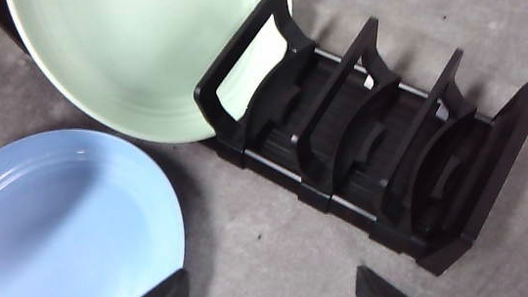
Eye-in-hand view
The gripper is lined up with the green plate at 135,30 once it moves 91 mm left and 56 mm up.
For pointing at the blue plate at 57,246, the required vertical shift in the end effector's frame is down.
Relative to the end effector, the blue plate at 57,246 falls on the left.
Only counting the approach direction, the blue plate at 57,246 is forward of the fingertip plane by 175 mm.
